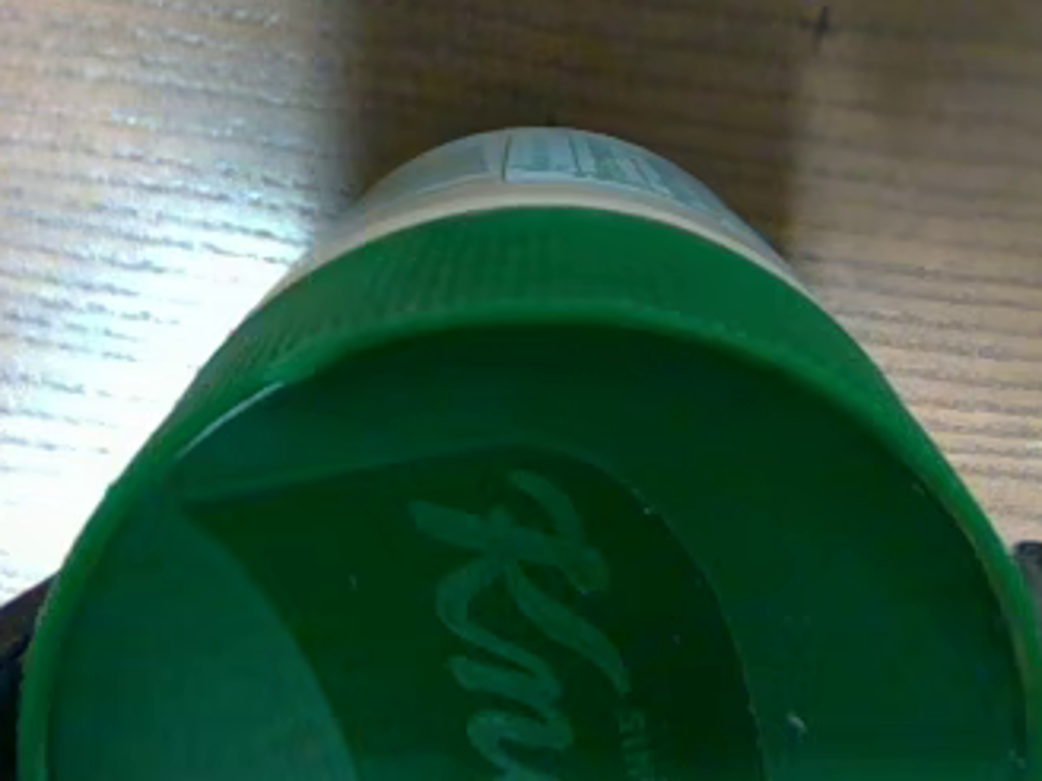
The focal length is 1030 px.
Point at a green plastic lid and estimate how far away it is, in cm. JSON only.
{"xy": [538, 576], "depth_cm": 6.3}
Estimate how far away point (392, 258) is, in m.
0.07
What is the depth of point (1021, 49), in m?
0.14
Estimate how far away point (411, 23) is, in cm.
13.5
